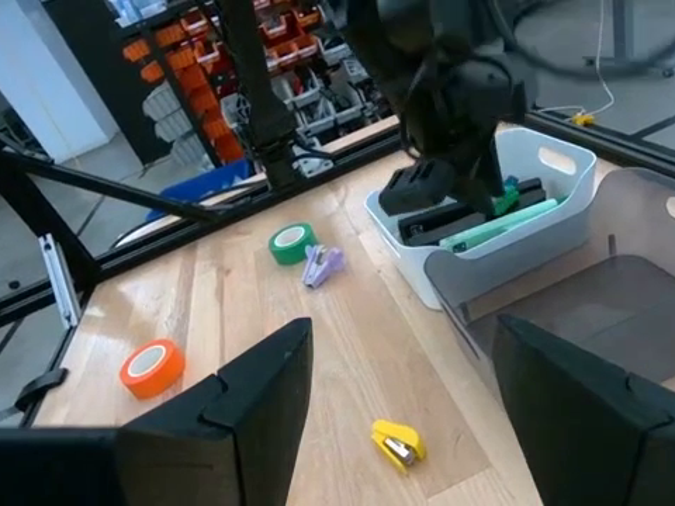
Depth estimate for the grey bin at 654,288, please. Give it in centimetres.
About 35.8 centimetres.
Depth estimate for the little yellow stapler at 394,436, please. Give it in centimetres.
About 31.5 centimetres.
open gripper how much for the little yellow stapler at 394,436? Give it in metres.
About 0.025 metres.
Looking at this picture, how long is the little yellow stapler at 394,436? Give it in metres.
About 0.037 metres.
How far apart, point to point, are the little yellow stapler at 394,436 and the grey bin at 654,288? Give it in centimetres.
About 23.5 centimetres.
